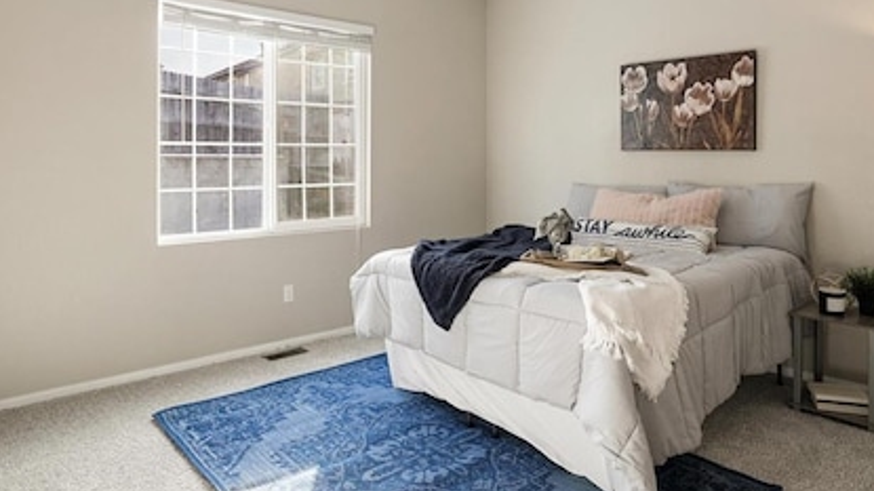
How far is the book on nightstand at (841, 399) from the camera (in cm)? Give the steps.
Edge pixels: (808, 393), (868, 398)
Actual size ≈ 27.5 cm
Size in pixels = sqrt((868 - 808)^2 + (398 - 393)^2) = 60 px
Focal length ≈ 610 px
Distance = focal length * actual size / size in pixels = 610 * 27.5 / 60 = 279.6 cm
